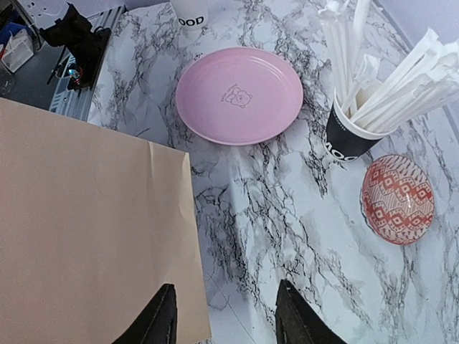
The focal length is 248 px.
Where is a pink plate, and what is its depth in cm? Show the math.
Pixel: (238, 94)
Edge pixels: (176, 92), (301, 101)
Size in pixels = √((301 − 176)² + (101 − 92)²) = 125 px
Physical size ≈ 19.5 cm
Depth = focal length × physical size ÷ size in pixels = 248 × 19.5 ÷ 125 = 38.7 cm
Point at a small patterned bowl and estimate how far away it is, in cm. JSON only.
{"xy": [398, 198], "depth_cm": 29.3}
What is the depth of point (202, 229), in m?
0.321
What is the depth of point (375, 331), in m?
0.242
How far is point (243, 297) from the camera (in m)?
0.284
